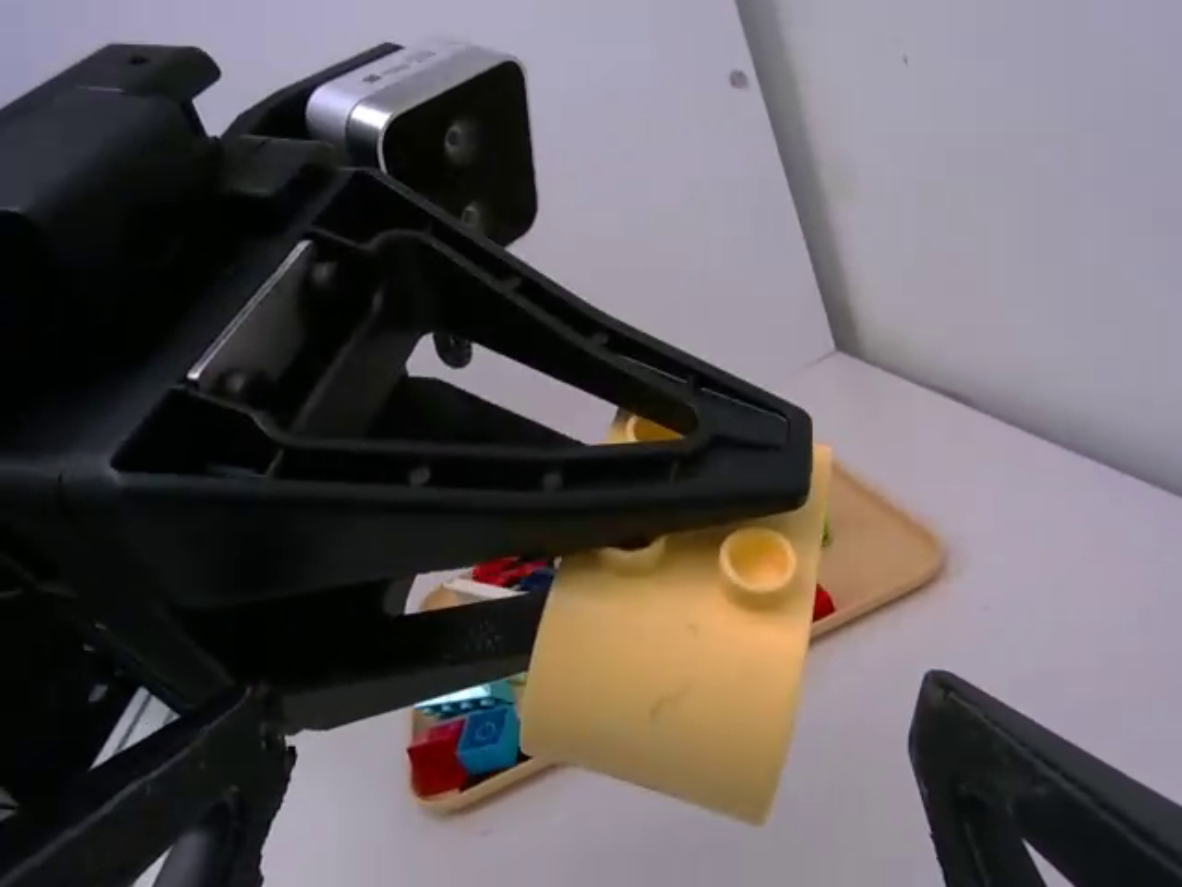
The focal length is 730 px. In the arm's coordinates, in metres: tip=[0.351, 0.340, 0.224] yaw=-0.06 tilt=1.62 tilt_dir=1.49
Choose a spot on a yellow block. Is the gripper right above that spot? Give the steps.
Yellow block: at (680, 656)
Where the gripper would land: (598, 717)
Offset right in the picture ~ 0.014 m
Offset up in the picture ~ -0.003 m
Picture right, in the arm's axes = (cos(yaw), sin(yaw)) = (cos(-0.06), sin(-0.06)) = (0.998, -0.060)
Picture up, in the arm's axes = (-sin(yaw), cos(yaw)) = (0.060, 0.998)
Move = offset right * picture right + offset up * picture up = 0.014 * (0.998, -0.060) + (-0.003) * (0.060, 0.998) = (0.014, -0.004) m
Target = tip + move = (0.351, 0.340) + (0.014, -0.004) = (0.365, 0.336) m
Distance to move = sqrt(0.014**2 + (-0.004)**2) = 0.015 m
Lined up (within 0.02 m)? 0.015 < 0.02, so yes
